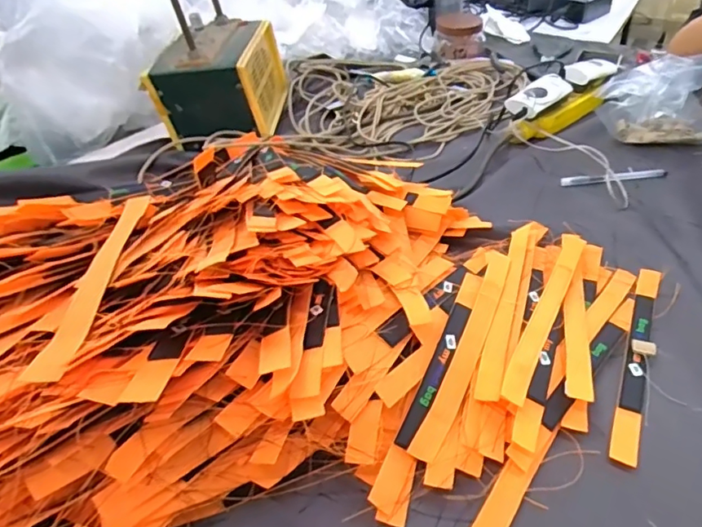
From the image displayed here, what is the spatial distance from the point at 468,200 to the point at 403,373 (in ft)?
0.929

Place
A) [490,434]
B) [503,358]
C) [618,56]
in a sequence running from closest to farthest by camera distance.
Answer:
1. [490,434]
2. [503,358]
3. [618,56]

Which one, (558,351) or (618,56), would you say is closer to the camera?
(558,351)

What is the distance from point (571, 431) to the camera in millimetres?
362

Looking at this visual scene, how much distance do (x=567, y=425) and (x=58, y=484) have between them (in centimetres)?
33.5

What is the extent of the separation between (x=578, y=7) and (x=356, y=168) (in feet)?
2.620

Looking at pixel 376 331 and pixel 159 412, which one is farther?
pixel 376 331

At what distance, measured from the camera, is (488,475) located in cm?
34.8

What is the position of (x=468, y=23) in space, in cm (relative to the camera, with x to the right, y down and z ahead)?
(22.3, -44.4, 91.8)

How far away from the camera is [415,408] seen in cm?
37.8

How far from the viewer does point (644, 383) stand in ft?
1.255

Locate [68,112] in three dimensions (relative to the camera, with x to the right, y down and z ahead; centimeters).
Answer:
(-36.1, -19.9, 75.8)

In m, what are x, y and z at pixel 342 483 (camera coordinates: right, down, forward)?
(-0.002, 0.157, 0.366)

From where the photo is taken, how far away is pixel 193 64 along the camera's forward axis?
2.233 ft

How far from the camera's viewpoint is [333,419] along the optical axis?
37.0cm

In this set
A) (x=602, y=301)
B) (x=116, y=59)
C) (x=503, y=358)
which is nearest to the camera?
(x=503, y=358)

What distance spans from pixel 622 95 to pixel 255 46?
0.511 metres

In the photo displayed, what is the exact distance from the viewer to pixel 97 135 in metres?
0.787

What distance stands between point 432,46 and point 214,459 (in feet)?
2.717

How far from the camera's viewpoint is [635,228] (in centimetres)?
52.2

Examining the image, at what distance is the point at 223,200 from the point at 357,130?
31.0 cm

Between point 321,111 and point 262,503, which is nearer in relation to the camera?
point 262,503

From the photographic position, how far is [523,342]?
1.305ft
